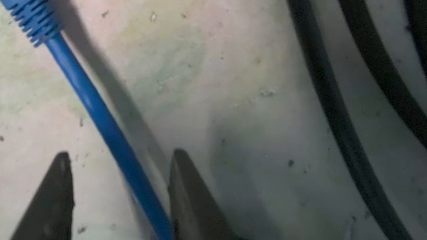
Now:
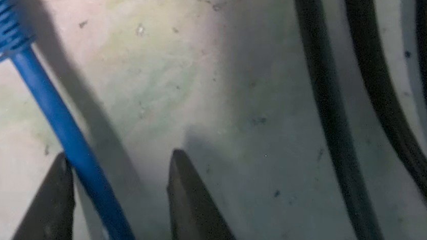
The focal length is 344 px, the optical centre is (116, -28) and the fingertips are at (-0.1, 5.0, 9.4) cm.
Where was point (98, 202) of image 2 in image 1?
[125, 170]
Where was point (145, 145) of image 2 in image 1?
[164, 118]
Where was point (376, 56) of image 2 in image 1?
[367, 30]
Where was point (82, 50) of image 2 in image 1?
[105, 36]
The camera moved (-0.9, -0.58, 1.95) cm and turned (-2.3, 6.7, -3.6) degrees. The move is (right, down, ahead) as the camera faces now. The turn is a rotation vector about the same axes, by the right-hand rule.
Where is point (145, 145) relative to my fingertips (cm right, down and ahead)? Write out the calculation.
Match in image 1: (164, 118)
Lens distortion: small
With the camera's turn undone = (164, 118) rotated by (2.3, -6.7, 3.6) degrees = (114, 102)
Disparity in y = 102 - 145 = -43 px
Pixels from centre = 102 - (-28) = 130 px
Depth = (focal length · move down - pixels from centre · move ahead) / disparity = (344 · (-0.58) - 130 · 1.95) / (-43) = (-199.52 - 253.5) / (-43) = -453.02 / (-43) = 10.5 cm
Right of the camera ≈ 0.9 cm
Down from the camera ≈ 5.0 cm
Offset = (right, down, depth) - fingertips = (0.9, 5.0, 10.5) - (-0.1, 5.0, 9.4) = (1.0, 0.0, 1.1) cm
Would closing now pinch that exact spot? maybe
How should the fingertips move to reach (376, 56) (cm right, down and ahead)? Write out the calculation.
Match in image 1: (367, 30)
Lens distortion: small
With the camera's turn undone = (367, 30) rotated by (2.3, -6.7, 3.6) degrees = (305, 25)
Disparity in x = 305 - 376 = -71 px
Pixels from centre = 305 - 116 = 189 px
Depth = (focal length · move right - pixels from centre · move ahead) / disparity = (344 · (-0.9) - 189 · 1.95) / (-71) = (-309.6 - 368.55) / (-71) = -678.15 / (-71) = 9.6 cm
Right of the camera = (x - centre x) · depth / focal length = (376 - 116) · 9.6 / 344 = 7.3 cm
Down from the camera = (y - centre y) · depth / focal length = (56 - (-28)) · 9.6 / 344 = 2.3 cm
Offset = (right, down, depth) - fingertips = (7.3, 2.3, 9.6) - (-0.1, 5.0, 9.4) = (7.4, -2.7, 0.2) cm
Would closing now pinch that exact spot? no
